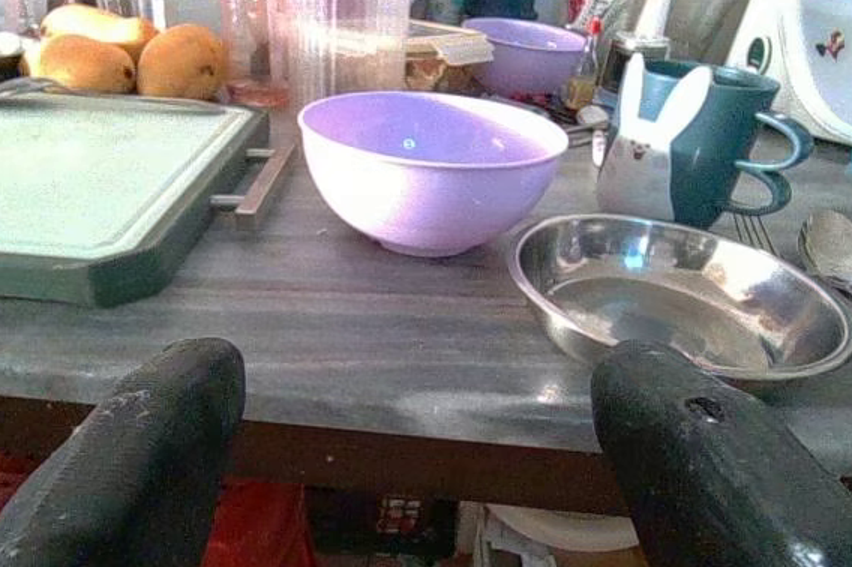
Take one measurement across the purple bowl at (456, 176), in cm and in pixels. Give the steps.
Physical size: about 12.1 cm
Endpoints: (306, 162), (548, 186)
Size in the image = sqrt((548 - 306)^2 + (186 - 162)^2) = 243 px
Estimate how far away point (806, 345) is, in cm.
24.6
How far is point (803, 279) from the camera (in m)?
0.270
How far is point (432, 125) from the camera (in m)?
0.379
